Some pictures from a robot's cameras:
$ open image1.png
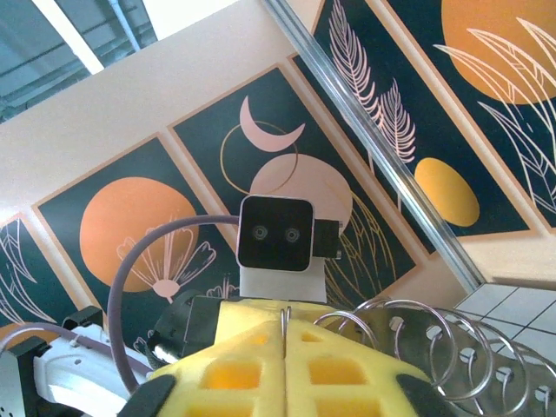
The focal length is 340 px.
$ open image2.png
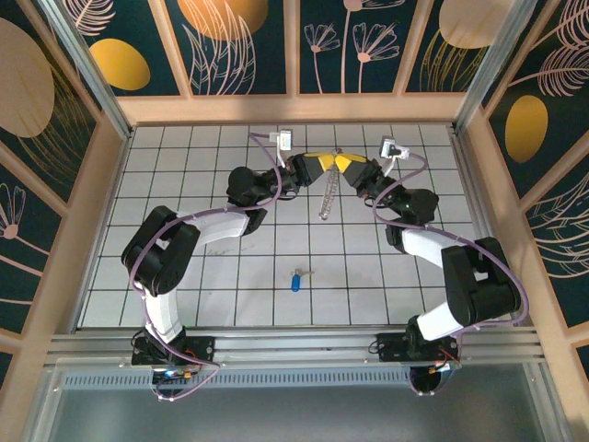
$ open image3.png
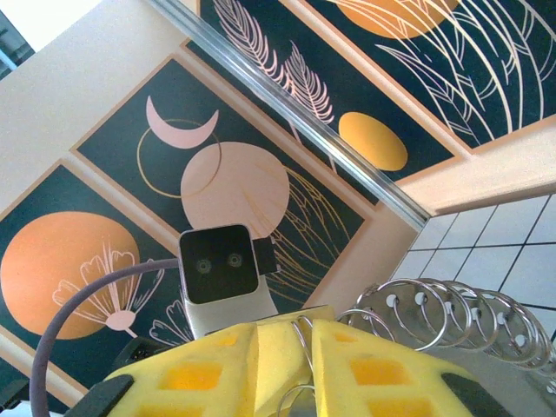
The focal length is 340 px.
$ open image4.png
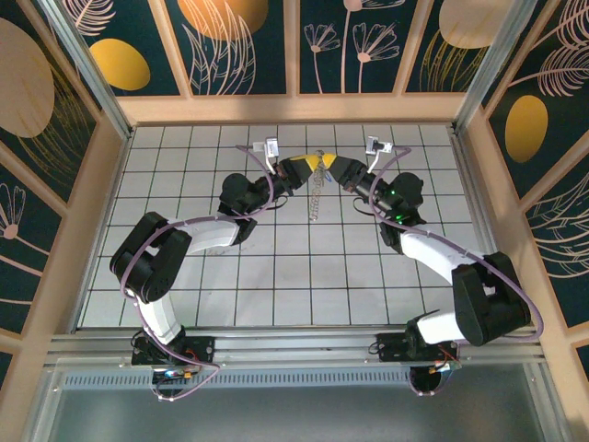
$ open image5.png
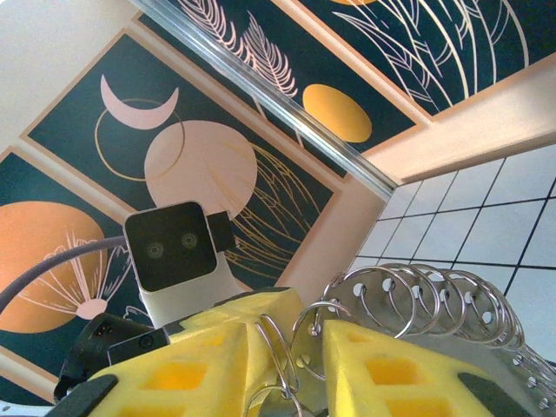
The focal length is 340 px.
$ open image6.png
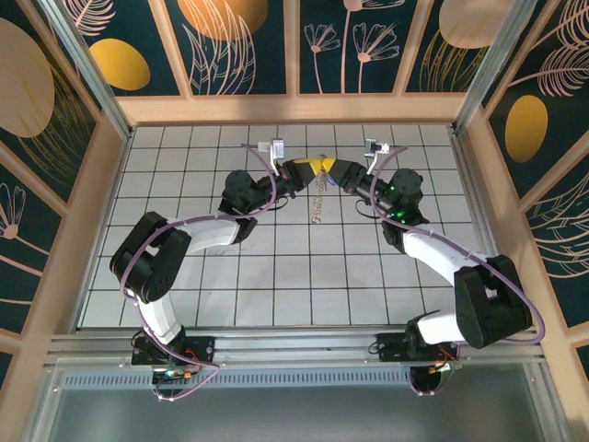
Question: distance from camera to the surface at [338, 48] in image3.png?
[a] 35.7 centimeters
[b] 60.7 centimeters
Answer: [b]

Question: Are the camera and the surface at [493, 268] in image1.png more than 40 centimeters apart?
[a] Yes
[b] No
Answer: [a]

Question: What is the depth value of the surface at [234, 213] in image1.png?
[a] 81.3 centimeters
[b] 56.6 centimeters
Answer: [a]

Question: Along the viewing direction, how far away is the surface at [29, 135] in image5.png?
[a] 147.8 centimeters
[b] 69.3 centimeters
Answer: [b]

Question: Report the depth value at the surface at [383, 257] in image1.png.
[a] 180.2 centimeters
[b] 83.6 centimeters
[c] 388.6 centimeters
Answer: [b]

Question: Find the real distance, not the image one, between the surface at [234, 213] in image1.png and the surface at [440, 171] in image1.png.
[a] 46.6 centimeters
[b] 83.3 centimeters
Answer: [a]

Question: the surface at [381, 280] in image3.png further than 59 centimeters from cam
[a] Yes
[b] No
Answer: [a]

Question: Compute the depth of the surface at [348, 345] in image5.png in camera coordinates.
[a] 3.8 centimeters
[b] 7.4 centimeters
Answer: [b]

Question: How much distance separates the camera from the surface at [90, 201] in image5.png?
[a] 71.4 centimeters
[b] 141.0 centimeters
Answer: [a]

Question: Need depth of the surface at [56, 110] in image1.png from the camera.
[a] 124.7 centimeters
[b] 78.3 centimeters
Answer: [b]

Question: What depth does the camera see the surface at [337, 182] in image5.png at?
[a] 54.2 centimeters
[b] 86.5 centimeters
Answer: [b]

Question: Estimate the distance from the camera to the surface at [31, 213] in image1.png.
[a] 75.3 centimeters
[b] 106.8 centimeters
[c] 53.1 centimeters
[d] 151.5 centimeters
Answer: [a]

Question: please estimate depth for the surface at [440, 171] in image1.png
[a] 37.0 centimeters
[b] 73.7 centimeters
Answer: [b]

